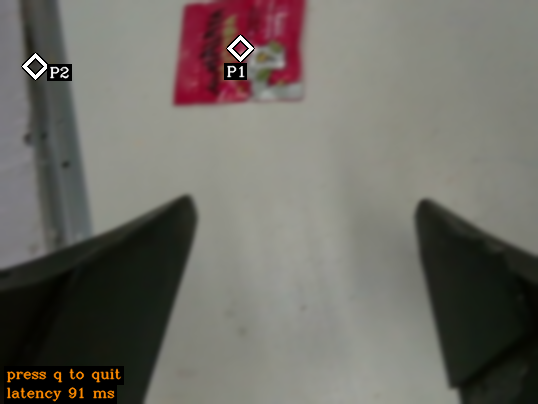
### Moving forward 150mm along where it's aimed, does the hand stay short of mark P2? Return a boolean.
True

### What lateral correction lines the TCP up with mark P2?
Left by 259mm

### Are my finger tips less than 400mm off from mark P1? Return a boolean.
True

